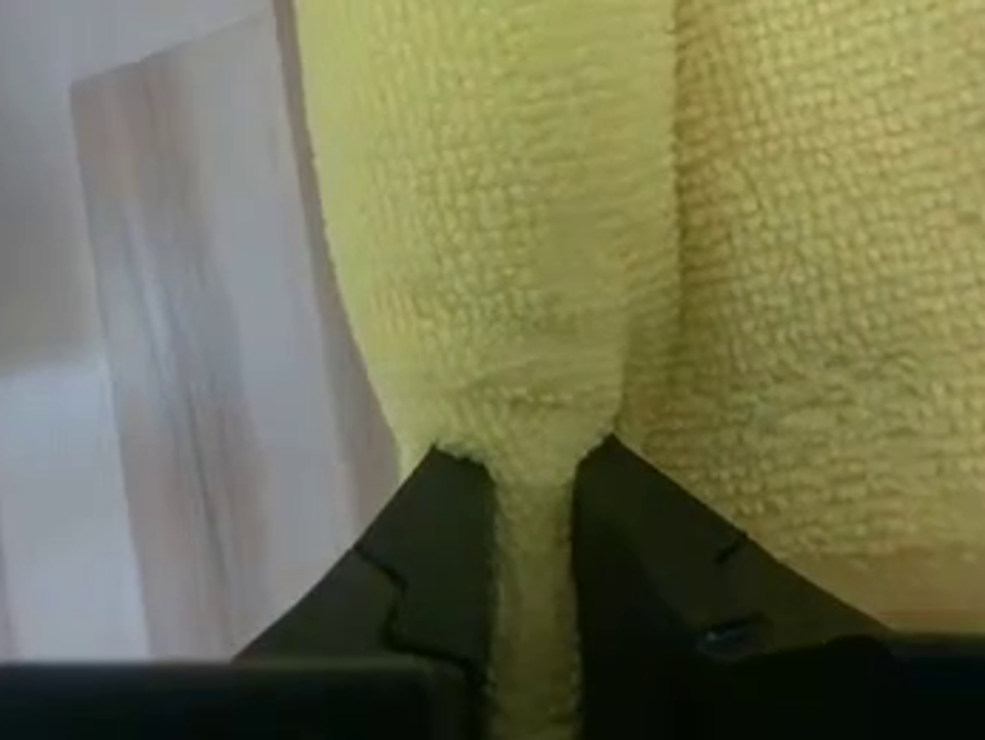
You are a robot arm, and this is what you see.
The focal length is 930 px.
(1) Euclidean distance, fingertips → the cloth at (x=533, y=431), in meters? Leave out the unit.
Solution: 0.02
